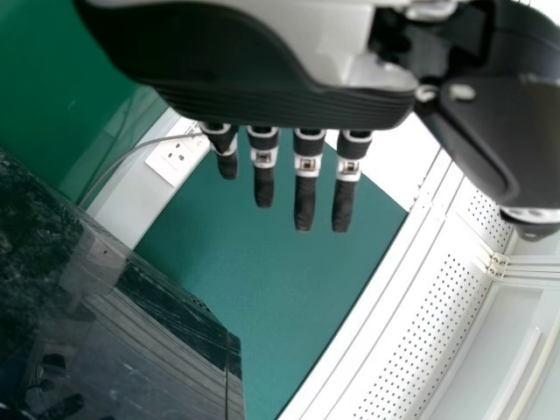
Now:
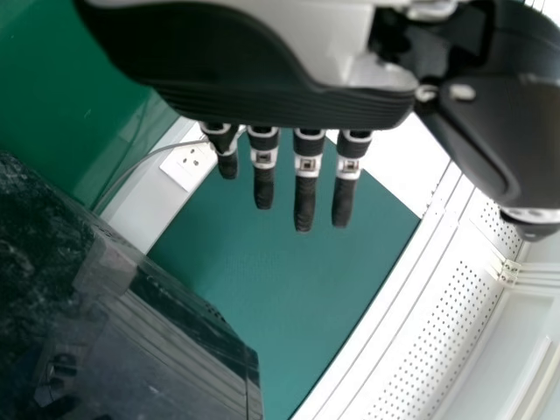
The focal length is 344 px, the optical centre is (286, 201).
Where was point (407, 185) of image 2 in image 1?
[393, 179]
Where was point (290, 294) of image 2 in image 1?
[277, 288]
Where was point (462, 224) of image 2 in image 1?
[449, 217]
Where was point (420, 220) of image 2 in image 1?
[407, 213]
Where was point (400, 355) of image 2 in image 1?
[389, 349]
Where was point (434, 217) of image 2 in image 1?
[421, 210]
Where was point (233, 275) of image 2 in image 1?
[219, 269]
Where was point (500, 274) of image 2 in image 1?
[488, 267]
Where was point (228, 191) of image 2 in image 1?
[214, 185]
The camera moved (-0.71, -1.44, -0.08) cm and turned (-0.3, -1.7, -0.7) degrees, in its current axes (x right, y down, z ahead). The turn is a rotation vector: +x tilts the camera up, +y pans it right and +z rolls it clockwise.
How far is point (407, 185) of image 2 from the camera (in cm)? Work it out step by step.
Match in image 1: (393, 179)
Lens distortion: small
With the camera's turn undone = (393, 179) rotated by (0.3, 1.7, 0.7) degrees = (405, 178)
Disparity in y = 178 − 185 = -7 px, too small to triangulate
Estimated depth ≈ 68.4 cm
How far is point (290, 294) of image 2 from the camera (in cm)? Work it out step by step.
Match in image 1: (277, 288)
Lens distortion: small
With the camera's turn undone = (277, 288) rotated by (0.3, 1.7, 0.7) degrees = (286, 286)
Disparity in y = 286 − 294 = -8 px, too small to triangulate
Estimated depth ≈ 60.7 cm
